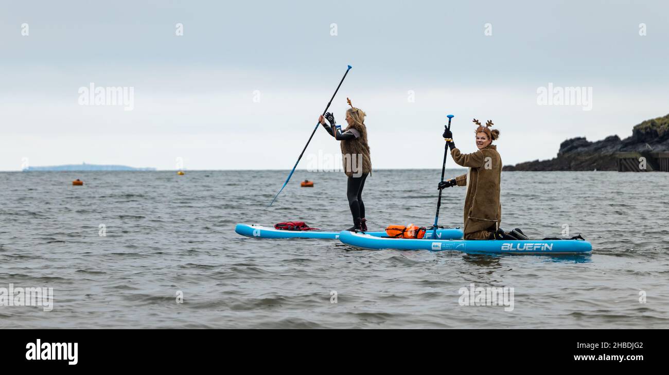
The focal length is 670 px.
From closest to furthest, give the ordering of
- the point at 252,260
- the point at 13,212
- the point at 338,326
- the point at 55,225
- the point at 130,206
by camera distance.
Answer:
1. the point at 338,326
2. the point at 252,260
3. the point at 55,225
4. the point at 13,212
5. the point at 130,206

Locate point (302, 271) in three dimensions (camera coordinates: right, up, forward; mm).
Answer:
(-481, -1262, 10039)

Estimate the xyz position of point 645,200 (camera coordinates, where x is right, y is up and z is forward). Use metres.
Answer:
(14.35, -0.59, 30.98)

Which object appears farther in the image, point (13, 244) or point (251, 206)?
point (251, 206)

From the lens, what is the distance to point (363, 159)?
13.5 meters

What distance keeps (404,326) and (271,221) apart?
14.5 meters

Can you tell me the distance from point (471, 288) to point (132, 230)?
11.2 metres

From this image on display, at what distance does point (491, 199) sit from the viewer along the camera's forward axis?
11.3m

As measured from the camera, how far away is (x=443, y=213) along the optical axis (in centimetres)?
2553

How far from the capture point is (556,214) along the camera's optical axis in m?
23.7

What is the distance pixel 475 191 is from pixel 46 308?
694 cm

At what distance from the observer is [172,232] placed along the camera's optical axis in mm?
16781

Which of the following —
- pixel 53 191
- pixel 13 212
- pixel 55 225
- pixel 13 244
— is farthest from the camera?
pixel 53 191

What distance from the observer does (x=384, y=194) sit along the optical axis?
44.3 metres

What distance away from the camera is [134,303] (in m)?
7.73

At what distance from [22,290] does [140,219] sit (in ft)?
42.7

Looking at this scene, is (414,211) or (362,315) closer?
(362,315)

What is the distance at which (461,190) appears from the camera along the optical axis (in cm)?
6512

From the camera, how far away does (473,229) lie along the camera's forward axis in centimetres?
1175

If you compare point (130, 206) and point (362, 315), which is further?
point (130, 206)

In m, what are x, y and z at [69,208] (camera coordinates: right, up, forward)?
(-10.96, -0.85, 27.73)

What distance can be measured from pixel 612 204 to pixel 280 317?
24070 millimetres

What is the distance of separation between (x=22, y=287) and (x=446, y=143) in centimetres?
684
